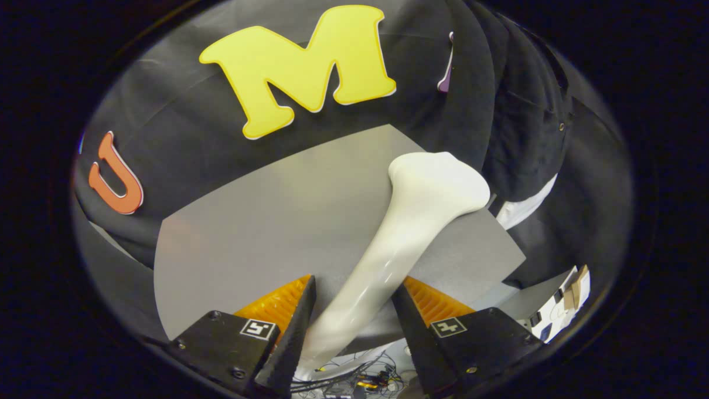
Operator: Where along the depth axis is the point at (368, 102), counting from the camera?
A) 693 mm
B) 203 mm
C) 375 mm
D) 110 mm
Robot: C
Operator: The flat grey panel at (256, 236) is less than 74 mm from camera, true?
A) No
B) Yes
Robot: A
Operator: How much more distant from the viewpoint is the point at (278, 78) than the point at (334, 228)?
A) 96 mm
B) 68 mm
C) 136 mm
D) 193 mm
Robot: A
